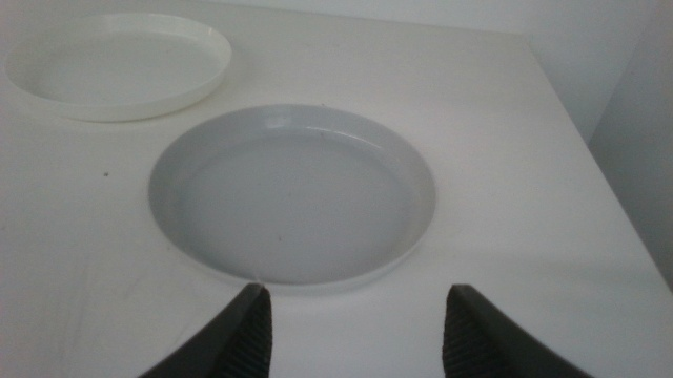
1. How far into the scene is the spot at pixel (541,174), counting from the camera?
0.373m
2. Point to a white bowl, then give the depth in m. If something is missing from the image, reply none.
(117,64), 0.442m
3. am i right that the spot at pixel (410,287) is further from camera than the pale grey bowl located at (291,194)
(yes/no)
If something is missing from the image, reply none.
no
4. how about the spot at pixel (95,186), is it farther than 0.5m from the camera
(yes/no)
no
